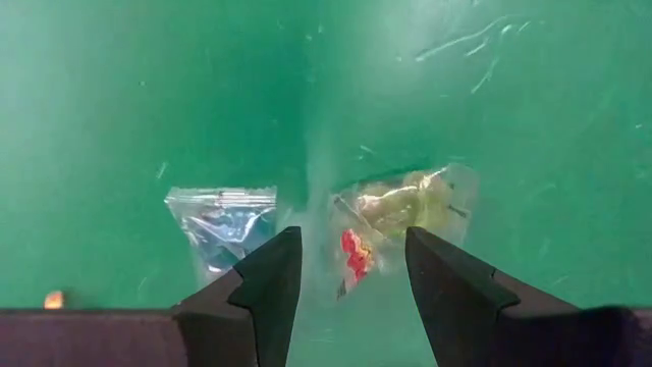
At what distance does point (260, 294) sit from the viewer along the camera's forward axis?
0.205ft

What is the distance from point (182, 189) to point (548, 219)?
5.45 inches

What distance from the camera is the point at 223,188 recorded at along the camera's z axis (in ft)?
0.392

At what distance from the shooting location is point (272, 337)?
0.228 ft

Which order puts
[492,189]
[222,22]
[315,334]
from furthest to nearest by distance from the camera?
[315,334] > [492,189] > [222,22]

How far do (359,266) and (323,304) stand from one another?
0.024m

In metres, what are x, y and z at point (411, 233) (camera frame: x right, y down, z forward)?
(0.025, 0.015, 0.101)

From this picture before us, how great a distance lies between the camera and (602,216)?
126mm

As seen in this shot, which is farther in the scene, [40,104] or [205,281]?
[205,281]

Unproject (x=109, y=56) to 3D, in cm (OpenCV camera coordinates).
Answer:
(-6.8, -4.1, 10.2)

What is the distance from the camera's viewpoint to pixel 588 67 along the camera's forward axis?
105 millimetres

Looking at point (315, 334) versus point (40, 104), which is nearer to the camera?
point (40, 104)

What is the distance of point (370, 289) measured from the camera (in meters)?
0.138

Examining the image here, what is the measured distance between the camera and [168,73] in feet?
0.342

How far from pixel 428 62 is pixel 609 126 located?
2.70 inches

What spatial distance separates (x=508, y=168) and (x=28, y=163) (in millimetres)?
171

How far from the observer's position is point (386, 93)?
0.107 meters
